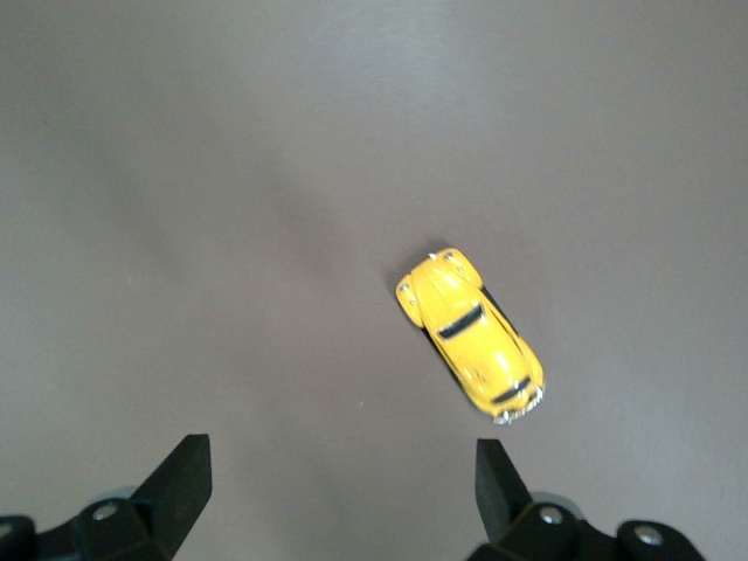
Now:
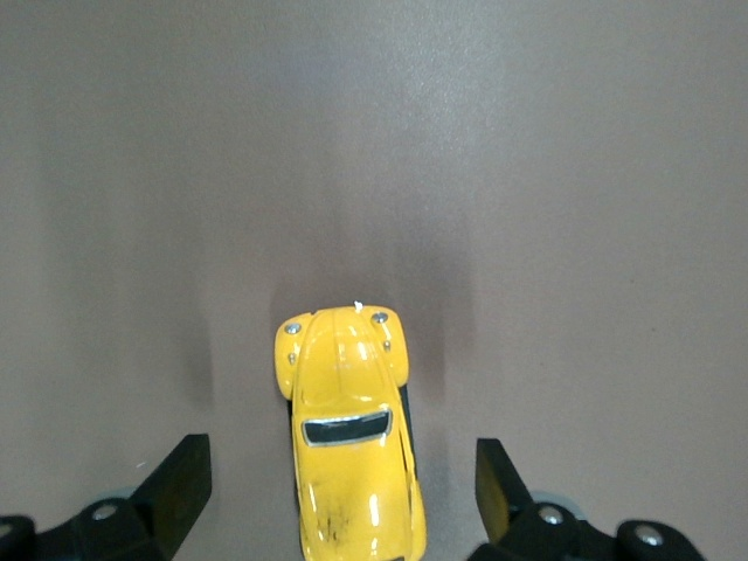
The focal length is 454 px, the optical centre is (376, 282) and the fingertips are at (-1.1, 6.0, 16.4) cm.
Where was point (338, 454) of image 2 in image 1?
[463, 337]
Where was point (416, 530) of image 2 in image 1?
[530, 360]
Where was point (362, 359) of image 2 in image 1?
[451, 283]
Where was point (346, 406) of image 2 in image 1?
[455, 312]
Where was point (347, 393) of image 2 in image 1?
[452, 305]
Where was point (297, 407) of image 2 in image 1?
[429, 327]
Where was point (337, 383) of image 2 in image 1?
[444, 303]
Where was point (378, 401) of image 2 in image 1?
[471, 301]
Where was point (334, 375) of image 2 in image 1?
[440, 300]
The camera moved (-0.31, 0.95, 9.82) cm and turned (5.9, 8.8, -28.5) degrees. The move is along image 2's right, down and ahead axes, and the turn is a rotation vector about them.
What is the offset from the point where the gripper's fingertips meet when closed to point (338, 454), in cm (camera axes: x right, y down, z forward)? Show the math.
Same point in image 1: (463, 337)
Lens distortion: small
Corrected for the turn = (463, 337) rotated by (-5.9, -8.8, 28.5) degrees = (348, 401)
Disparity in y = 401 - 454 = -53 px
Pixels from centre = 401 - 282 = 119 px
Depth = (focal length * move down - pixels from centre * move ahead) / disparity = (454 * 0.95 - 119 * 9.82) / (-53) = (431.3 - 1168.58) / (-53) = -737.28 / (-53) = 13.9 cm
Right of the camera = (x - centre x) * depth / focal length = (338 - 376) * 13.9 / 454 = -1.2 cm
Down from the camera = (y - centre y) * depth / focal length = (454 - 282) * 13.9 / 454 = 5.3 cm
Offset = (right, down, depth) - fingertips = (-1.2, 5.3, 13.9) - (-1.1, 6.0, 16.4) = (-0.1, -0.7, -2.5) cm
Would the fingertips close on that exact spot? yes
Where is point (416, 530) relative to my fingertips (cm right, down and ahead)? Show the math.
Same point in image 1: (530, 360)
Lens distortion: small
Corrected for the turn = (530, 360) rotated by (-5.9, -8.8, 28.5) degrees = (395, 452)
Disparity in y = 452 - 530 = -78 px
Pixels from centre = 452 - 282 = 170 px
Depth = (focal length * move down - pixels from centre * move ahead) / disparity = (454 * 0.95 - 170 * 9.82) / (-78) = (431.3 - 1669.4) / (-78) = -1238.1 / (-78) = 15.9 cm
Right of the camera = (x - centre x) * depth / focal length = (416 - 376) * 15.9 / 454 = 1.4 cm
Down from the camera = (y - centre y) * depth / focal length = (530 - 282) * 15.9 / 454 = 8.7 cm
Offset = (right, down, depth) - fingertips = (1.4, 8.7, 15.9) - (-1.1, 6.0, 16.4) = (2.5, 2.7, -0.5) cm
Would the fingertips close on that exact spot? no
